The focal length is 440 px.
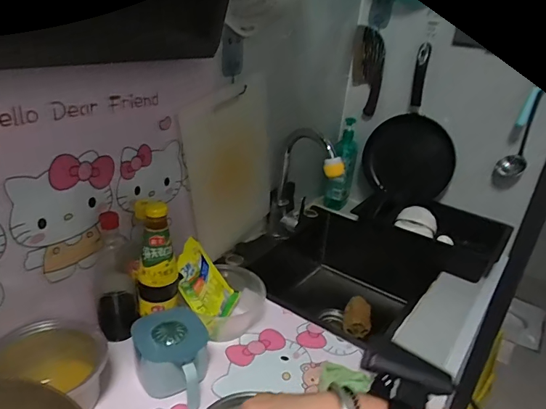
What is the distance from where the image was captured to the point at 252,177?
3.439 feet

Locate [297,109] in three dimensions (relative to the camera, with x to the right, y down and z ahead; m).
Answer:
(0.075, -0.296, 1.353)

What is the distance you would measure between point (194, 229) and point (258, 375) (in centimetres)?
33.6

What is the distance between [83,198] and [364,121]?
834mm

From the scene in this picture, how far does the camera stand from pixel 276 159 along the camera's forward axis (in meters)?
1.070

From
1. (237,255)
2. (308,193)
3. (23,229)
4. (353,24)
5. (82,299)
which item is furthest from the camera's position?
(308,193)

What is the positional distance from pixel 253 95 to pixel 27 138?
47.9 centimetres

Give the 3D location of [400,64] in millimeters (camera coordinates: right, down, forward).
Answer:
(332, -364, 1139)

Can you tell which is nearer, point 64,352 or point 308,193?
point 64,352

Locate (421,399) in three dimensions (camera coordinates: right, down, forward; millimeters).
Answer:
(119, 156, 349)

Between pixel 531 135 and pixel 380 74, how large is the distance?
16.03 inches

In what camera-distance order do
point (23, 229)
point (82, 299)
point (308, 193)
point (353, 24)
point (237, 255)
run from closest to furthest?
1. point (23, 229)
2. point (82, 299)
3. point (237, 255)
4. point (353, 24)
5. point (308, 193)

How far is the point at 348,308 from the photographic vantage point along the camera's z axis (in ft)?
3.845

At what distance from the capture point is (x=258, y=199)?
1.095 metres

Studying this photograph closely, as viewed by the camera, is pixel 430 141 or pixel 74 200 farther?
pixel 430 141

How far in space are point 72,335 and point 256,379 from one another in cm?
30.7

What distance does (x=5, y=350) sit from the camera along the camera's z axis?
63.2cm

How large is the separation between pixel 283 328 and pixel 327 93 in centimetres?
74.6

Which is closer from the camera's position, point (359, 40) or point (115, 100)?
point (115, 100)

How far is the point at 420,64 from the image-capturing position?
110.5 centimetres

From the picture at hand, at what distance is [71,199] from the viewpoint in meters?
0.681

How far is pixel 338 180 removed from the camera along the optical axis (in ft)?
4.162

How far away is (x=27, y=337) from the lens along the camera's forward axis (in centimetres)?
65.1
